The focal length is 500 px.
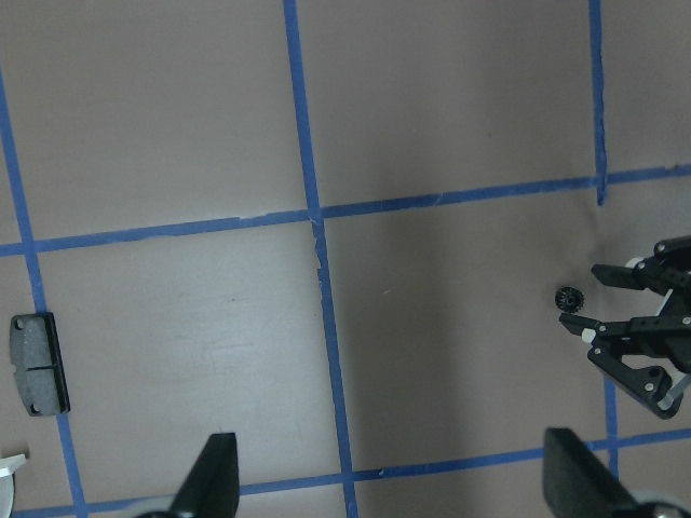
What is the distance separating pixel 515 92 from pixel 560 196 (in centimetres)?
9.5

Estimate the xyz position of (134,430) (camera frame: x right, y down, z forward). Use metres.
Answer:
(-0.188, 0.149, 0.440)

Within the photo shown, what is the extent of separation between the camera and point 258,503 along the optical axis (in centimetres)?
45.2

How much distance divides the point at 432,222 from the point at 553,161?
0.112 m

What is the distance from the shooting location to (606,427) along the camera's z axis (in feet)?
1.476

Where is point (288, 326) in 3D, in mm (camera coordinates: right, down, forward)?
(-51, 56, 430)

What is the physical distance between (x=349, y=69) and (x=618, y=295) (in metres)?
0.298

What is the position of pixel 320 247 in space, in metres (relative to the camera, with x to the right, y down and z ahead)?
(-0.024, -0.011, 0.421)

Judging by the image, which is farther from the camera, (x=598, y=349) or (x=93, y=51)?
(x=93, y=51)

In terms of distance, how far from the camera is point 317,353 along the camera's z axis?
43.4 centimetres

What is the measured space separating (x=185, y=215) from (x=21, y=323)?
0.172 m

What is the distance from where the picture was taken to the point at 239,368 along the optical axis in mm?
434

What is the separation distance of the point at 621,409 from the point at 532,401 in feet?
0.267

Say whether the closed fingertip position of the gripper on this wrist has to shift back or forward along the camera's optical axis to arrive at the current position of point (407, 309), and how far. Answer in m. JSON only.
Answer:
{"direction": "forward", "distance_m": 0.270}

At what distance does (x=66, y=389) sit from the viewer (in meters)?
0.431

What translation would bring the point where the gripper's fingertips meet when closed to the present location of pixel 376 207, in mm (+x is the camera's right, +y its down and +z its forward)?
(11, -102, 258)

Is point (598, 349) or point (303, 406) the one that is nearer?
point (598, 349)

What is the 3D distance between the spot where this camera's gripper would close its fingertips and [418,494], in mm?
336

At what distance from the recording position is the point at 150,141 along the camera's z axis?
1.334 ft

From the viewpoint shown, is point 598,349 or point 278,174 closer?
point 598,349

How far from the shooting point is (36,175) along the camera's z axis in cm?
40.8

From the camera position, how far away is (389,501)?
1.492ft

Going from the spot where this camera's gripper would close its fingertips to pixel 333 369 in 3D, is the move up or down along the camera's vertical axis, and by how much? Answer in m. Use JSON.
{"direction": "down", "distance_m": 0.037}

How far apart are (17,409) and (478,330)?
0.407 meters

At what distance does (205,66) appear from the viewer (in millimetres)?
400
